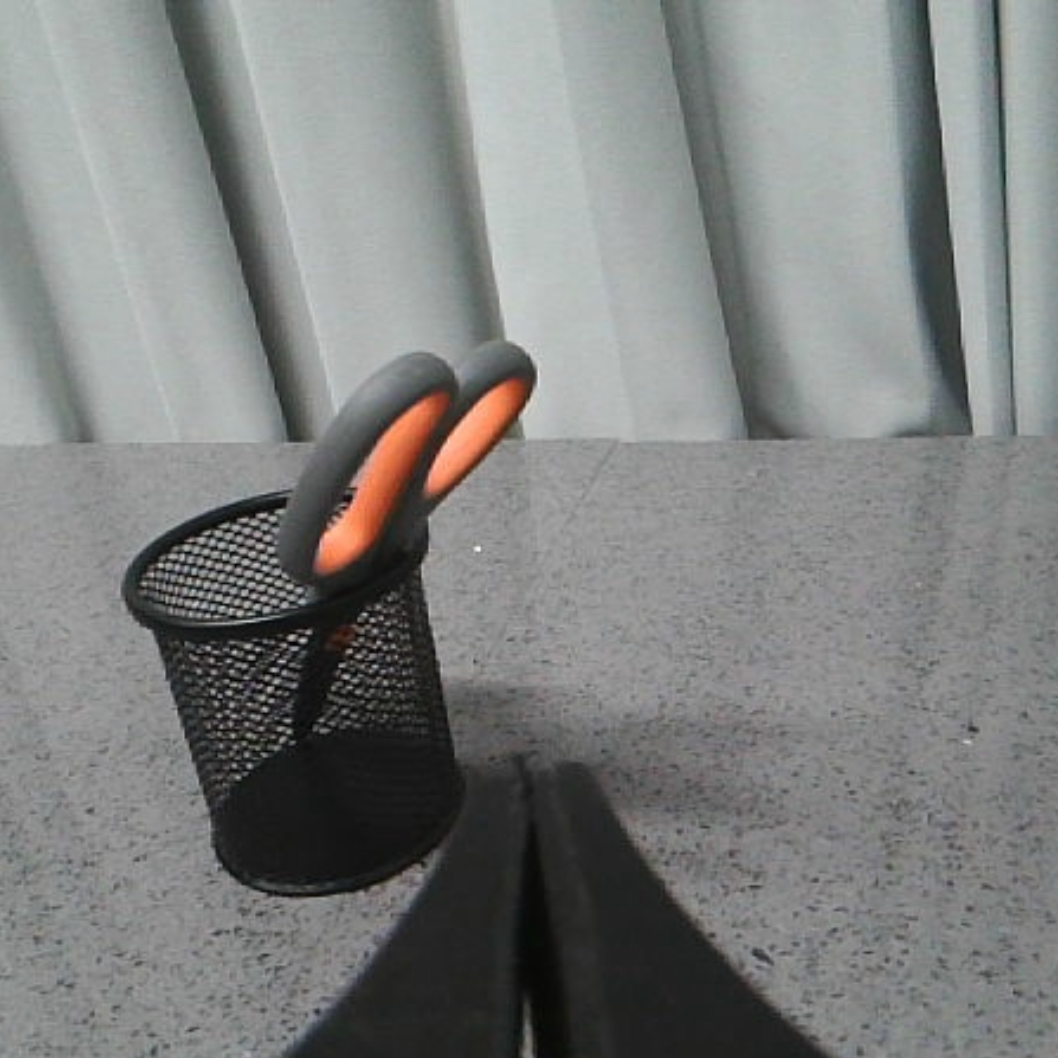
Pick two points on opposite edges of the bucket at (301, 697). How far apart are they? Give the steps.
Real size: about 12.6 cm
Edges: (249, 501), (386, 877)
Size in pixels = sqrt((386 - 249)^2 + (877 - 501)^2) = 400 px
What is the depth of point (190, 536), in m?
0.36
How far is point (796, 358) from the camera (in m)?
0.65
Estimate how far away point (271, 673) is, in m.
0.31
